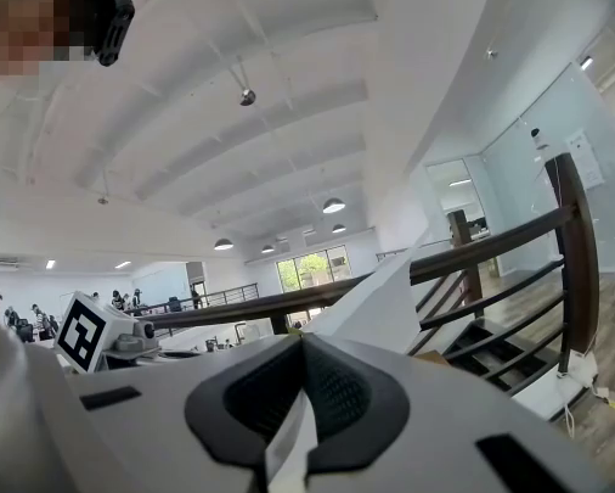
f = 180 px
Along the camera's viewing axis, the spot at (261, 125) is 2.84 m out.
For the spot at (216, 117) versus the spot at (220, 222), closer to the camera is the spot at (216, 117).
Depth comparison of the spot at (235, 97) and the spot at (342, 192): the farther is the spot at (342, 192).
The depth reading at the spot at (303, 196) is 5.25 m.
